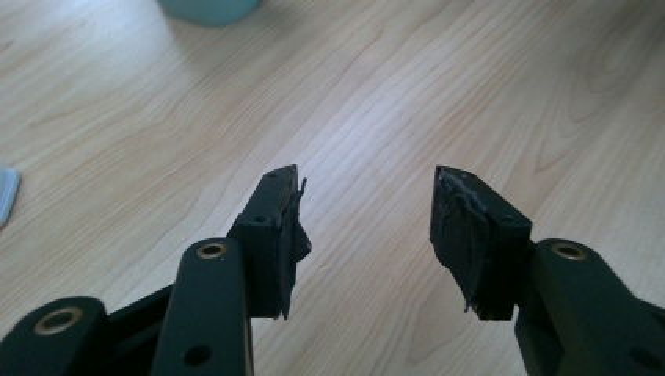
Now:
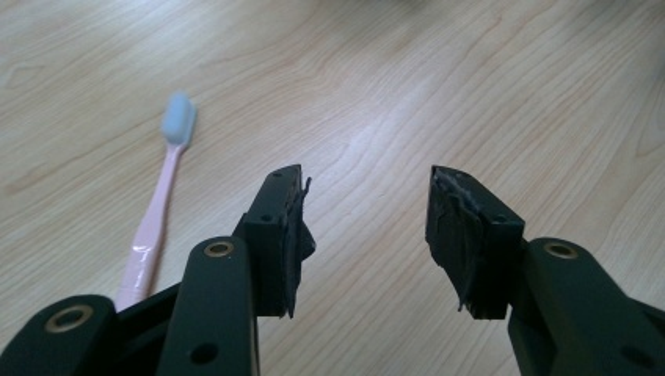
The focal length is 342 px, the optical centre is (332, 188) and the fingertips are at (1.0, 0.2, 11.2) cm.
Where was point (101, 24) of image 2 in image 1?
out of view
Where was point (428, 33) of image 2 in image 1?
[299, 57]
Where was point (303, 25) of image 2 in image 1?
[155, 66]
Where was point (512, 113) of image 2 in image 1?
[393, 138]
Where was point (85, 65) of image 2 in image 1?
out of view
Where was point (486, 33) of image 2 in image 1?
[366, 50]
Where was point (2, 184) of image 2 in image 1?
out of view
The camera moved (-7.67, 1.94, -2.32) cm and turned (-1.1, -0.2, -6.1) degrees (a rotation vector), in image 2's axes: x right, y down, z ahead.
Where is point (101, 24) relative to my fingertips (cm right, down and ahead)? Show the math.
In image 1: out of view, so can't triangulate
Depth by eye ≈ 20.6 cm
Right of the camera ≈ -14.1 cm
Down from the camera ≈ -10.0 cm
Offset = (right, down, depth) - fingertips = (-14.1, -10.0, 20.6) - (1.0, 0.2, 11.2) = (-15.1, -10.2, 9.4) cm
Would the fingertips close on that exact spot? no
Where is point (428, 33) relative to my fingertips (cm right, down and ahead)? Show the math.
In image 1: (299, 57)
Lens distortion: small
Without the rotation = (299, 57) rotated by (1.1, 0.2, 6.1) degrees = (315, 47)
Parallax in x = 315 - 428 = -113 px
Pixels from centre = 315 - 332 = -17 px
Depth = (focal length * move right - pixels from centre * move ahead) / parallax = (342 * (-7.67) - (-17) * (-2.32)) / (-113) = (-2623.14 - 39.44) / (-113) = -2662.58 / (-113) = 23.6 cm
Right of the camera = (x - centre x) * depth / focal length = (428 - 332) * 23.6 / 342 = 6.6 cm
Down from the camera = (y - centre y) * depth / focal length = (33 - 188) * 23.6 / 342 = -10.7 cm
Offset = (right, down, depth) - fingertips = (6.6, -10.7, 23.6) - (1.0, 0.2, 11.2) = (5.6, -10.9, 12.4) cm
Would the fingertips close on that exact spot? no
